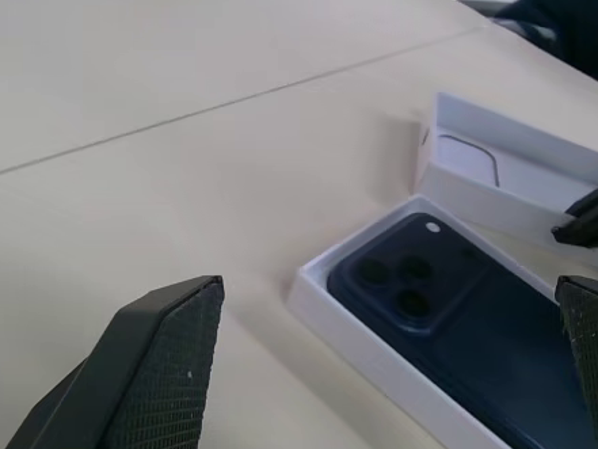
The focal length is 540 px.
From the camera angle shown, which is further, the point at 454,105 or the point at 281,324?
the point at 454,105

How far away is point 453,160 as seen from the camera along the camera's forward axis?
0.306m

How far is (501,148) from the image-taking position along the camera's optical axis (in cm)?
32.8

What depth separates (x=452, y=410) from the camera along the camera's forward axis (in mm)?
165

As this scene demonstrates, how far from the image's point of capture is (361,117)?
316 mm

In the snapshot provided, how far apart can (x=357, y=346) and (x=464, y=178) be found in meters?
0.118

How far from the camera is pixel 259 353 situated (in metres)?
0.179

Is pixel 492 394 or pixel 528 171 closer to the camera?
pixel 492 394

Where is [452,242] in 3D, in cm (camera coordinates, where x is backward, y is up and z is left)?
(-22.6, -0.8, -6.6)

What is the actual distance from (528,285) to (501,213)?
0.056 meters

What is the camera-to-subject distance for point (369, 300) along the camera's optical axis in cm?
18.9

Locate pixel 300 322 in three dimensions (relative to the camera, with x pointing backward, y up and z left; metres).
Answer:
(-0.194, -0.036, -0.001)

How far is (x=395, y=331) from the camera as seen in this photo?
0.182 m

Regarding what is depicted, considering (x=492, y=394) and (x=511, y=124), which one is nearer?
(x=492, y=394)

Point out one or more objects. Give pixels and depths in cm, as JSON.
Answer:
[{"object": "phone", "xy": [480, 341], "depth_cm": 18.8}]

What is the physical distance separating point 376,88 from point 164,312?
0.301 m

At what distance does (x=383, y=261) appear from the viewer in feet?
0.679

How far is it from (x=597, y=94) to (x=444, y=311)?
0.415 meters
